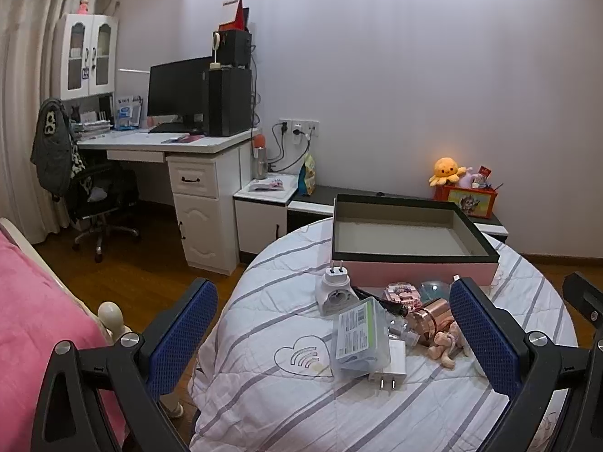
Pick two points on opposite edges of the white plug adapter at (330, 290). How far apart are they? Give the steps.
Physical size ≈ 5.1 cm
Endpoints: (315, 297), (350, 283)
Size in the image = √((350 - 315)² + (297 - 283)²) = 38 px
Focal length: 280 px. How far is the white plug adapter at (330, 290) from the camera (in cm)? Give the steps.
Distance = focal length × physical size / size in the image = 280 × 5.1 / 38 = 37.6 cm
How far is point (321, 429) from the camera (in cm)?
19.9
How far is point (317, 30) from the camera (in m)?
1.40
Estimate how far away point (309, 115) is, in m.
1.59
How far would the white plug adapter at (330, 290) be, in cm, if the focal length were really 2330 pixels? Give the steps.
Distance = focal length × physical size / size in the image = 2330 × 5.1 / 38 = 312.7 cm
